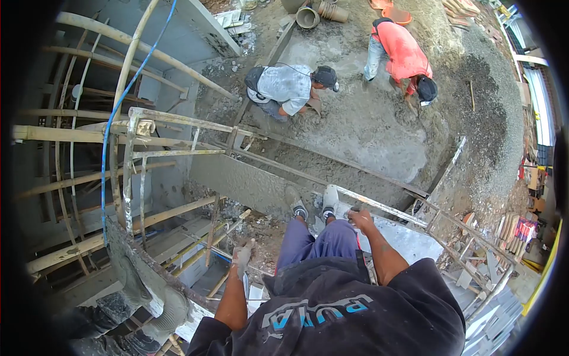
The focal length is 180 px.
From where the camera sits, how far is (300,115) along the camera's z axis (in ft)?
6.28

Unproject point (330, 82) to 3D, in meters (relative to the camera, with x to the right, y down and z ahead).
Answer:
(0.312, -0.682, 1.232)

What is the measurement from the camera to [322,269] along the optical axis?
48.4 centimetres

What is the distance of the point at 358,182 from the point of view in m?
2.10

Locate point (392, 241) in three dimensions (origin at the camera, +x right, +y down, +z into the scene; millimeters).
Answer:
(839, 556, 1222)

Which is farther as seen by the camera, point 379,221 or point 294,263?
point 379,221

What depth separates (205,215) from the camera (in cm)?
268.4

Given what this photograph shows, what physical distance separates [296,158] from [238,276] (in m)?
1.84

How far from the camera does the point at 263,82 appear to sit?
1.36 m

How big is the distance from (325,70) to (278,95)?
0.43 metres

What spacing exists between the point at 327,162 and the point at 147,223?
1.95 metres

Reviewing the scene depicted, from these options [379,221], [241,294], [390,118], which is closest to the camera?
[241,294]

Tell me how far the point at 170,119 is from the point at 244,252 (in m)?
0.71

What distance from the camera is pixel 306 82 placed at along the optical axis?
50.52 inches

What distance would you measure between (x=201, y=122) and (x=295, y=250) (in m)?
0.87

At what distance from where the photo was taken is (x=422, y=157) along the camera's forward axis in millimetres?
1826

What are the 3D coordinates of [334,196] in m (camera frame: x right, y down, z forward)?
(0.315, 0.159, 1.225)

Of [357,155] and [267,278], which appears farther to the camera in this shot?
[357,155]

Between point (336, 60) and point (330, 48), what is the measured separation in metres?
0.17

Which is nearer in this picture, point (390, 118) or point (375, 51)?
point (375, 51)

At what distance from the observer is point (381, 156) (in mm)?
1917

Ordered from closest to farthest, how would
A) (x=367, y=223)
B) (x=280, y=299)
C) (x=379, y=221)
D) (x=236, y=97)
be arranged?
(x=280, y=299), (x=367, y=223), (x=379, y=221), (x=236, y=97)

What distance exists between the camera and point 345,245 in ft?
2.07
